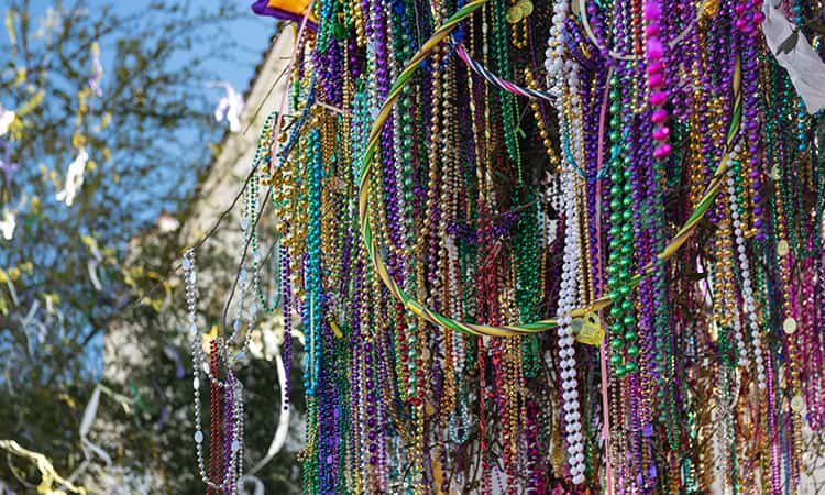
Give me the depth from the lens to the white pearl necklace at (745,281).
Roughly 1.58 metres from the viewpoint.
